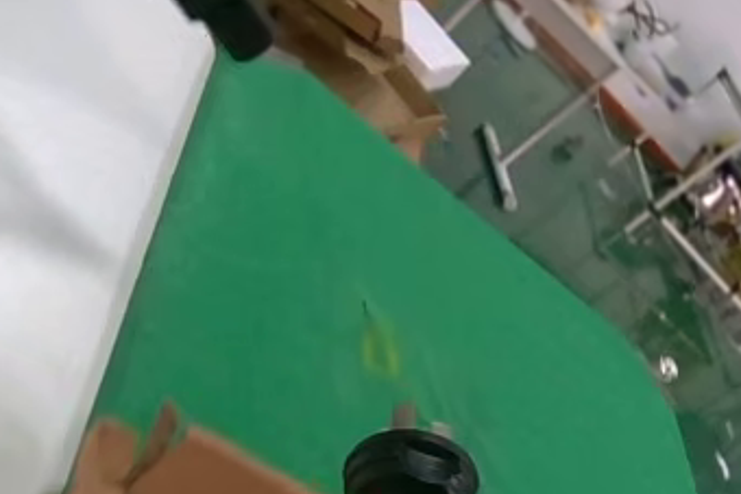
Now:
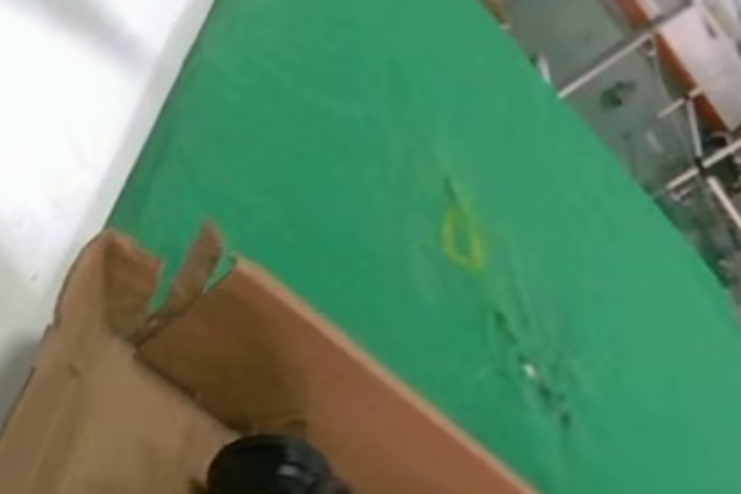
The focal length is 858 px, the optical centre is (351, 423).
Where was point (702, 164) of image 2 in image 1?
[655, 206]
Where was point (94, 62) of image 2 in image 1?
[78, 275]
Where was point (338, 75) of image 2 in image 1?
[267, 240]
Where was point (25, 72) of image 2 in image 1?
[30, 295]
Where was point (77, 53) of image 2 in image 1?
[65, 271]
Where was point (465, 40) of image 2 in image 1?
[376, 181]
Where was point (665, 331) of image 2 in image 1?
[574, 400]
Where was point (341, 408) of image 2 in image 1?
out of view
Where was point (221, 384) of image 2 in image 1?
out of view
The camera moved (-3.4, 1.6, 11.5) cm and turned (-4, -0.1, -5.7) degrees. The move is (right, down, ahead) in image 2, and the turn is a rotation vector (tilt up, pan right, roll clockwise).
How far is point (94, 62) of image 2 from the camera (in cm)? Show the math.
Match in image 1: (78, 275)
Lens distortion: small
With the camera's turn undone = (78, 275) rotated by (4, 0.1, 5.7) degrees = (95, 186)
Parallax in y = 186 − 62 = 124 px
Pixels from centre = 186 − 423 = -237 px
Depth = (focal length × move down − pixels from centre × move ahead) / parallax = (858 × 1.6 − (-237) × 11.5) / 124 = (1372.8 − (-2725.5)) / 124 = 4098.3 / 124 = 33.1 cm
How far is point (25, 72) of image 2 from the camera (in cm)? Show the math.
Match in image 1: (30, 295)
Lens distortion: small
With the camera's turn undone = (30, 295) rotated by (4, 0.1, 5.7) degrees = (45, 201)
Parallax in y = 201 − 72 = 129 px
Pixels from centre = 201 − 423 = -222 px
Depth = (focal length × move down − pixels from centre × move ahead) / parallax = (858 × 1.6 − (-222) × 11.5) / 129 = (1372.8 − (-2553)) / 129 = 3925.8 / 129 = 30.4 cm
